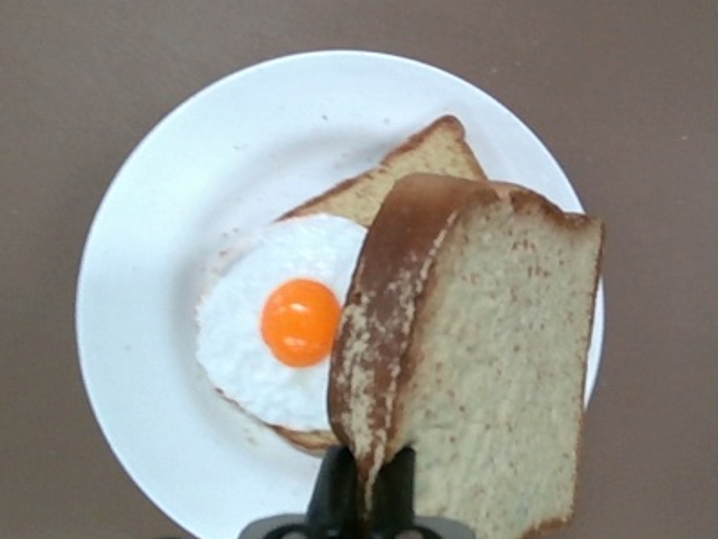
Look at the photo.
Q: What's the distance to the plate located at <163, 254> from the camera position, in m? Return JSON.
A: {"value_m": 0.306}
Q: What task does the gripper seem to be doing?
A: Making a sandwich
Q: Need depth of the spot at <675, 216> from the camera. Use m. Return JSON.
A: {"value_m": 0.354}
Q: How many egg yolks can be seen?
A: There is one egg yolk.
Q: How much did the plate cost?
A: Can't tell from the photo
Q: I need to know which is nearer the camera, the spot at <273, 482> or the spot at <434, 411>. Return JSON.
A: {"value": "spot at <434, 411>"}
